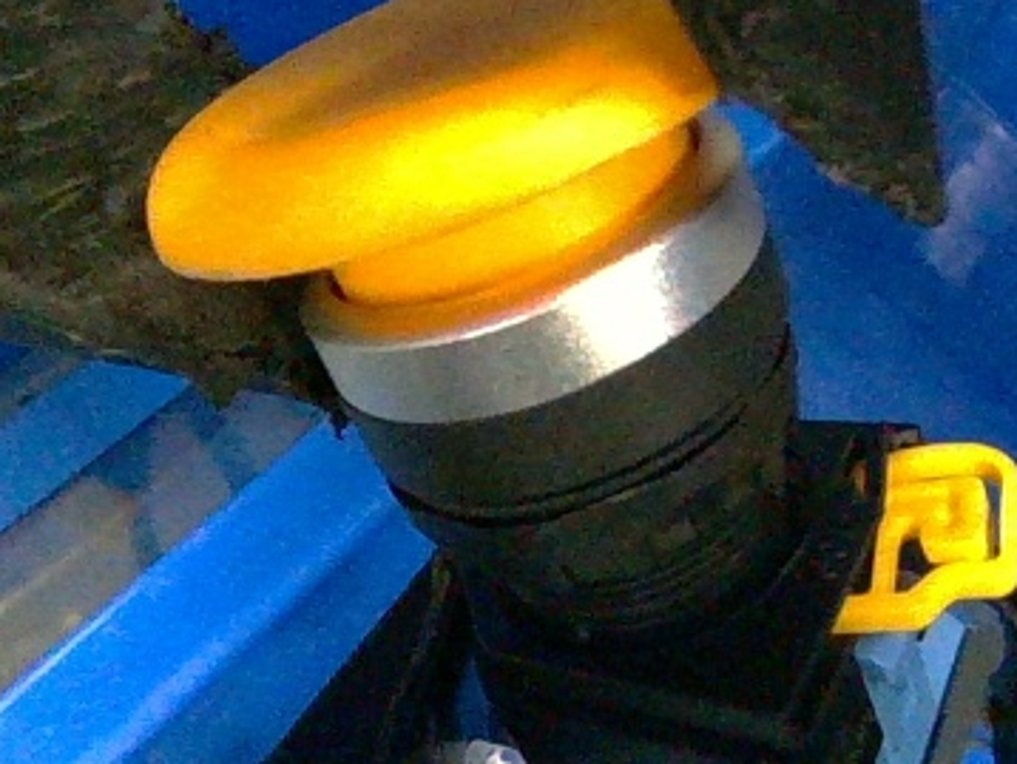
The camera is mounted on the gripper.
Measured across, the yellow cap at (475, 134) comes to 3.2 cm.
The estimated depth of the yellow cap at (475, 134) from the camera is 5.6 cm.
